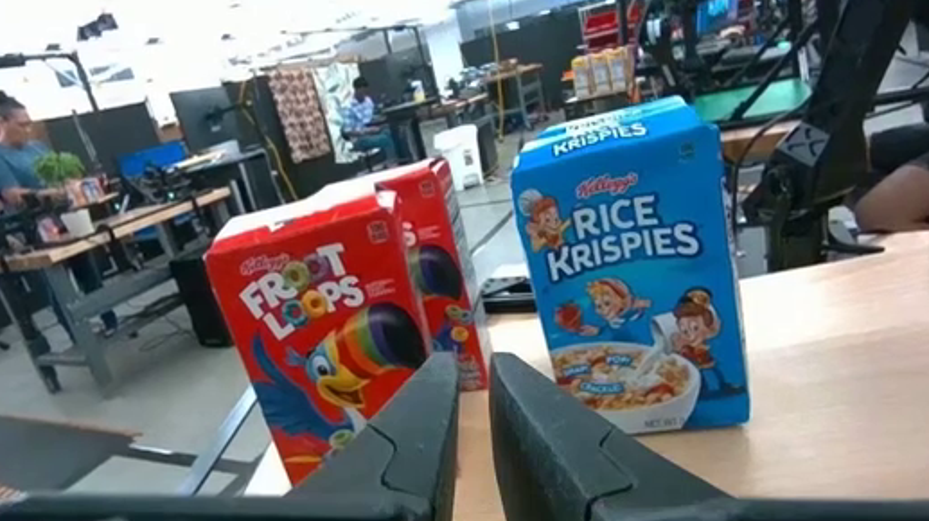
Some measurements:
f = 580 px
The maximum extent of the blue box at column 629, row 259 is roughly 0.13 m.
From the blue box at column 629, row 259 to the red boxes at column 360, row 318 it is 0.10 m.
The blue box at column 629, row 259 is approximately 0.07 m in width.
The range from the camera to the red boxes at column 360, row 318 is 0.22 m.
